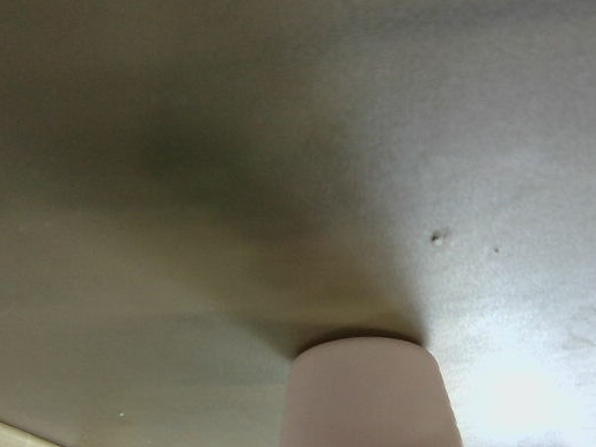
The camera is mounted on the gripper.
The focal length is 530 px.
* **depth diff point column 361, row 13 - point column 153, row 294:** -83 millimetres
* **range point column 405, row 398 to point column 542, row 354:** 67 millimetres
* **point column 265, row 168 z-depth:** 116 millimetres
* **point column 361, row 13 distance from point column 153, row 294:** 114 millimetres
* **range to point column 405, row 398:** 175 millimetres
